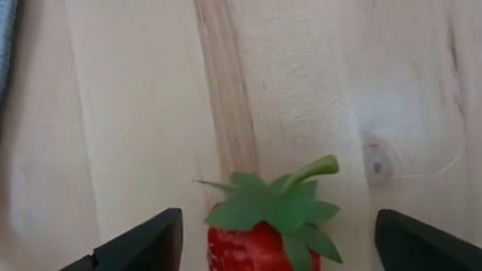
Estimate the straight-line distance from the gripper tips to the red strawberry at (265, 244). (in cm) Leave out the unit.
0.8

